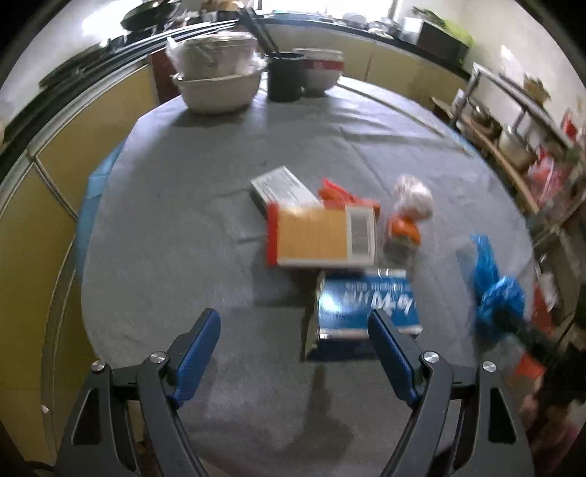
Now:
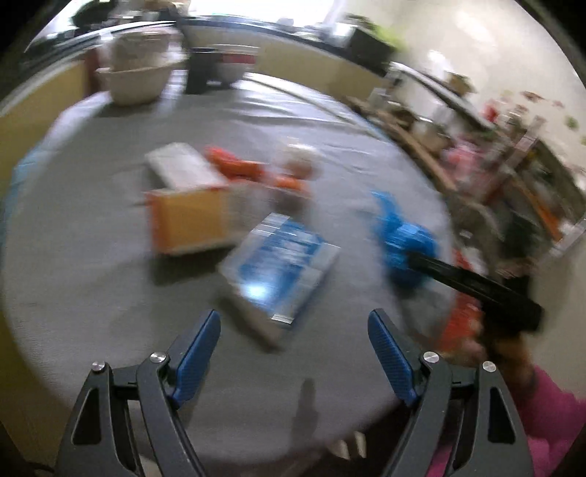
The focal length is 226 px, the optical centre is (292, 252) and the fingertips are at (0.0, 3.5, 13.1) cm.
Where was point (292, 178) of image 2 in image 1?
[409, 223]
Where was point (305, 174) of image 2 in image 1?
[421, 220]
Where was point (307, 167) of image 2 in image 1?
[425, 213]
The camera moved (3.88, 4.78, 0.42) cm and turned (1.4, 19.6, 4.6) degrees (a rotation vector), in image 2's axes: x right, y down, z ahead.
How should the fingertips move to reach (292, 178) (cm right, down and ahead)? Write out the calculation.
Match in image 1: (409, 223)
Lens distortion: noticeable, but triangulation still works here
Corrected for the turn = (409, 223) rotated by (-1.4, -19.6, -4.6) degrees = (321, 226)
Shift in y = 226 - 178 = 48 px
Pixels from centre = 226 - 252 = -26 px
Depth = (focal length · move down - pixels from centre · move ahead) / shift = (226 · 4.78 - (-26) · 0.42) / 48 = (1080.28 - (-10.92)) / 48 = 1091.2 / 48 = 22.7 cm
Right of the camera ≈ 0.0 cm
Down from the camera ≈ -7.7 cm
From the fingertips = (right, down, depth) - fingertips = (0.0, -7.7, 22.7) - (0.0, 3.5, 13.1) = (0.0, -11.2, 9.6) cm
Would the fingertips close on that exact spot? no
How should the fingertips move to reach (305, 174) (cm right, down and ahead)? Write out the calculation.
Match in image 1: (421, 220)
Lens distortion: noticeable, but triangulation still works here
Corrected for the turn = (421, 220) rotated by (-1.4, -19.6, -4.6) degrees = (330, 223)
Shift in y = 223 - 174 = 49 px
Pixels from centre = 223 - 252 = -29 px
Depth = (focal length · move down - pixels from centre · move ahead) / shift = (226 · 4.78 - (-29) · 0.42) / 49 = (1080.28 - (-12.18)) / 49 = 1092.46 / 49 = 22.3 cm
Right of the camera ≈ 1.3 cm
Down from the camera ≈ -8.0 cm
From the fingertips = (right, down, depth) - fingertips = (1.3, -8.0, 22.3) - (0.0, 3.5, 13.1) = (1.3, -11.5, 9.2) cm
Would the fingertips close on that exact spot? no
